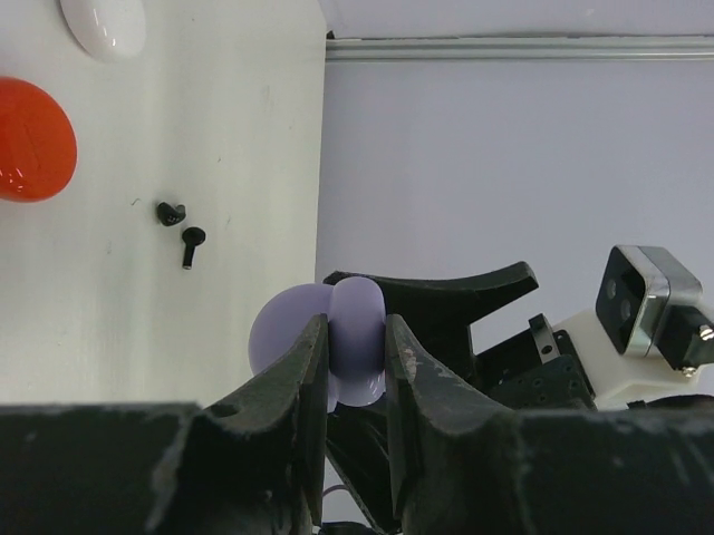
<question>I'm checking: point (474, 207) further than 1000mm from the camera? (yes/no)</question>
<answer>no</answer>
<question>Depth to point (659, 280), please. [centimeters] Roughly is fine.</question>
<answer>18cm</answer>
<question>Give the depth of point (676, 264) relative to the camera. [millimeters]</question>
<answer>189mm</answer>
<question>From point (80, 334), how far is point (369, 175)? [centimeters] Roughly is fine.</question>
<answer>65cm</answer>
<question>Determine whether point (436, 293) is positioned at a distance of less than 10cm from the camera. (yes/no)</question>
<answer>no</answer>
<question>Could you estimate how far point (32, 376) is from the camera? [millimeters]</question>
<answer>200mm</answer>
